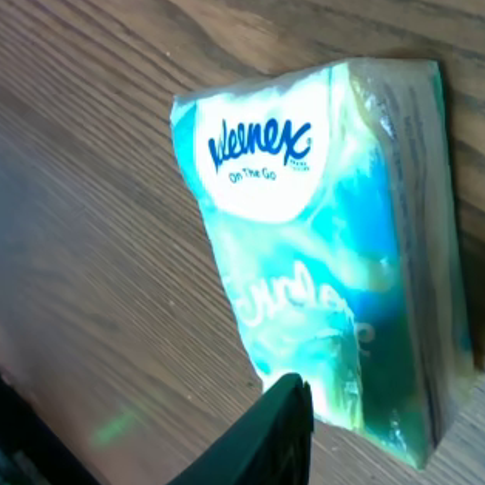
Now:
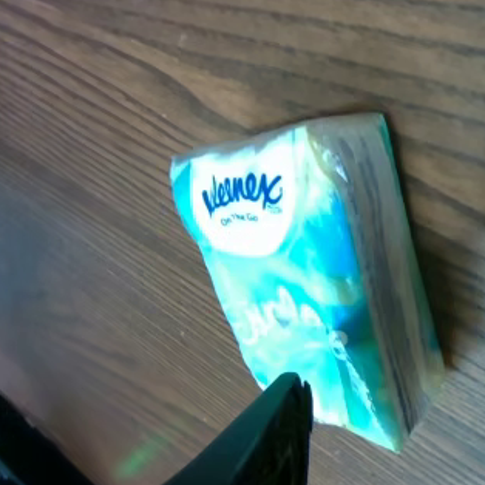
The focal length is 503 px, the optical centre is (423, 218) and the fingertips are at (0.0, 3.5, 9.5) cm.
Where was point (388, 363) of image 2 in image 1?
[420, 366]
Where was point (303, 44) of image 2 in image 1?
out of view
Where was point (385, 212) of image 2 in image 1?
[429, 182]
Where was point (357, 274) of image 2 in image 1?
[395, 254]
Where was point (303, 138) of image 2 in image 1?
[343, 77]
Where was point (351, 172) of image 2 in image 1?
[397, 127]
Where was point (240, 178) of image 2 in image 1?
[257, 124]
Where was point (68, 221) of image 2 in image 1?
[55, 170]
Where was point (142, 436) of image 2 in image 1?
[120, 405]
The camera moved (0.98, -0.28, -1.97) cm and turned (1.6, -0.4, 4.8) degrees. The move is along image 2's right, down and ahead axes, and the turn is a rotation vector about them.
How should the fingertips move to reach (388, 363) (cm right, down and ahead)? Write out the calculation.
Match in image 1: (420, 366)
Lens distortion: small
Corrected for the turn = (420, 366) rotated by (-1.6, 0.4, -4.8) degrees = (437, 381)
Disparity in x = 437 - 388 = 49 px
Pixels from centre = 437 - 423 = 14 px
Depth = (focal length · move right - pixels from centre · move ahead) / disparity = (503 · 0.98 - 14 · (-1.97)) / 49 = (492.94 - (-27.58)) / 49 = 520.52 / 49 = 10.6 cm
Right of the camera = (x - centre x) · depth / focal length = (388 - 423) · 10.6 / 503 = -0.7 cm
Down from the camera = (y - centre y) · depth / focal length = (363 - 218) · 10.6 / 503 = 3.1 cm
Offset = (right, down, depth) - fingertips = (-0.7, 3.1, 10.6) - (0.0, 3.5, 9.5) = (-0.7, -0.4, 1.1) cm
Between the fingers? maybe
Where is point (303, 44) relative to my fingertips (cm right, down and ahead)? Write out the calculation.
Match in image 1: out of view, so can't triangulate
Depth by eye ≈ 11.9 cm
Right of the camera = (x - centre x) · depth / focal length = (303 - 423) · 11.9 / 503 = -2.8 cm
Down from the camera = (y - centre y) · depth / focal length = (44 - 218) · 11.9 / 503 = -4.1 cm
Offset = (right, down, depth) - fingertips = (-2.8, -4.1, 11.9) - (0.0, 3.5, 9.5) = (-2.8, -7.6, 2.4) cm
Between the fingers? no
